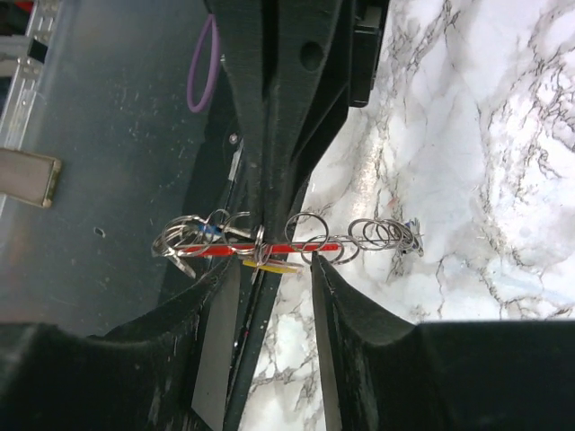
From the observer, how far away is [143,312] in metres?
0.447

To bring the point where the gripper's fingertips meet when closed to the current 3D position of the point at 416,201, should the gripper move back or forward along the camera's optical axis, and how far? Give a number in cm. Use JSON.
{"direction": "forward", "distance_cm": 18.5}

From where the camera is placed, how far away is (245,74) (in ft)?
0.419

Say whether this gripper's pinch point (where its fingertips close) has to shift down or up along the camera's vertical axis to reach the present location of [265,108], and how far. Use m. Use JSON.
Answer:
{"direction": "up", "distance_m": 0.061}

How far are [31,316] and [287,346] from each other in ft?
1.399

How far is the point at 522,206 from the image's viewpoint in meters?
0.298

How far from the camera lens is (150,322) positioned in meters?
0.081

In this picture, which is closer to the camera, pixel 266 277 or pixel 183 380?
pixel 183 380

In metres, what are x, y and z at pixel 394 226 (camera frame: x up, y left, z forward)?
(-0.009, -0.099, 0.334)

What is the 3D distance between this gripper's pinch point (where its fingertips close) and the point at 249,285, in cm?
25.7

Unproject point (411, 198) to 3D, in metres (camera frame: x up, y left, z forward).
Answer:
(0.018, -0.115, 0.336)

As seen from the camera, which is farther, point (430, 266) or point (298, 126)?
point (430, 266)

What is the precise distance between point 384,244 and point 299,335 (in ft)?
0.417

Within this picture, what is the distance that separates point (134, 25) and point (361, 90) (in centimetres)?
50.0

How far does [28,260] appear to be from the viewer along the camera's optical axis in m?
0.553

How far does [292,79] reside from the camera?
0.407ft

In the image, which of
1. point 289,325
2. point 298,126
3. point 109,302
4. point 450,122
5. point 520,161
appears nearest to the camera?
point 298,126

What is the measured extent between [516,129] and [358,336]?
31.9cm

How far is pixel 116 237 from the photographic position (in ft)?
1.584

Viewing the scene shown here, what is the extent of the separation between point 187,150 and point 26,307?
36.9 cm

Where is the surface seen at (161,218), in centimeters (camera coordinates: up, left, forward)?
(-0.2, 16.6, 45.5)

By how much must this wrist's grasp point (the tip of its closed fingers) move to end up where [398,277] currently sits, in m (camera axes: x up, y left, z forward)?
(-0.036, -0.108, 0.182)

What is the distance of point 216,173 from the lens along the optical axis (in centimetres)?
42.8

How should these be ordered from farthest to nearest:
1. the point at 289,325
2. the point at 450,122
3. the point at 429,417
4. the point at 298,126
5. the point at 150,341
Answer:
the point at 289,325, the point at 450,122, the point at 298,126, the point at 150,341, the point at 429,417

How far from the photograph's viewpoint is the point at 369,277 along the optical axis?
34.2 centimetres

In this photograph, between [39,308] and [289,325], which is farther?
[39,308]

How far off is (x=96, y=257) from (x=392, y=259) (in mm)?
402
